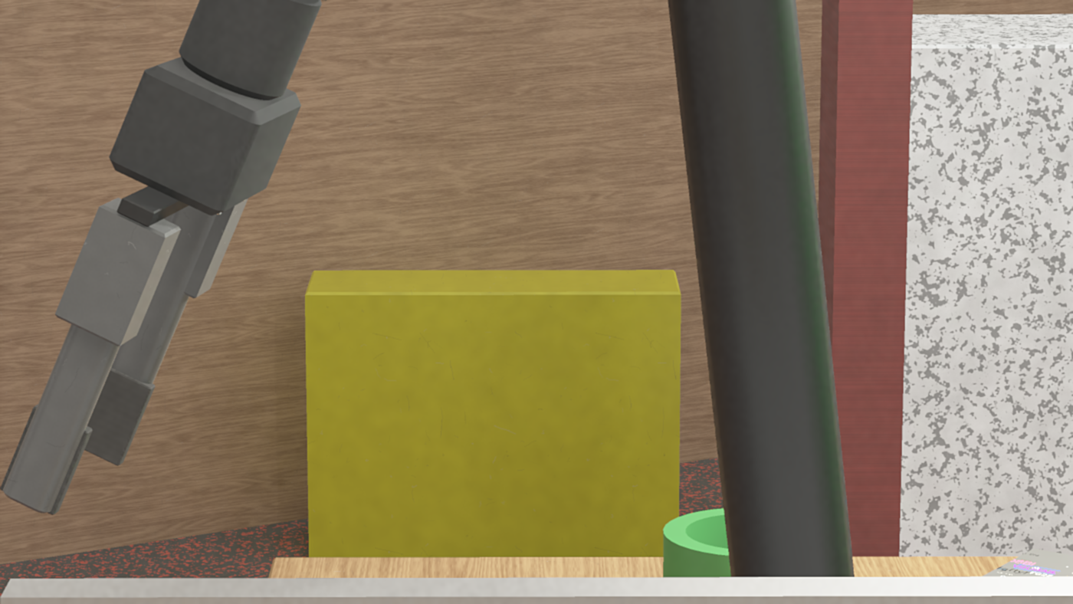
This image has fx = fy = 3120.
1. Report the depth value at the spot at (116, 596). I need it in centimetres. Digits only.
97
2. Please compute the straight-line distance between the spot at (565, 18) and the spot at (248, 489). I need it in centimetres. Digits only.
97
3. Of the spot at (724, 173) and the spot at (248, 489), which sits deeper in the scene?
spot at (248, 489)
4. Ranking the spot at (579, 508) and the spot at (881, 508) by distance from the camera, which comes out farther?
spot at (579, 508)
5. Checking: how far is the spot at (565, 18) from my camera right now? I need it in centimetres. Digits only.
533
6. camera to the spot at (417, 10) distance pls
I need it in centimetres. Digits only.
519
